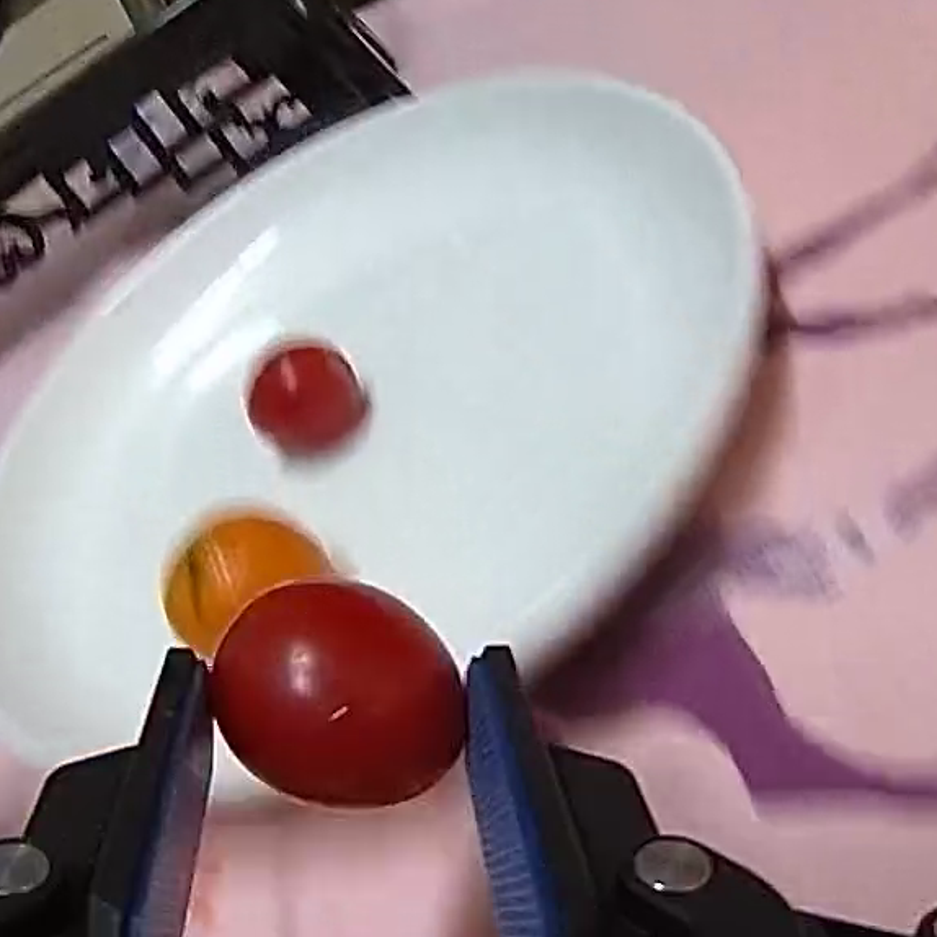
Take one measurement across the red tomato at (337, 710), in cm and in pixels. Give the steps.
Real size ≈ 2.9 cm
Endpoints: (337, 580), (337, 805)
Size in the image = 805 − 580 = 225 px
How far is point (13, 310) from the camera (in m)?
0.499
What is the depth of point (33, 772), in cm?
27.2
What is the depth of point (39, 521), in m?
0.330
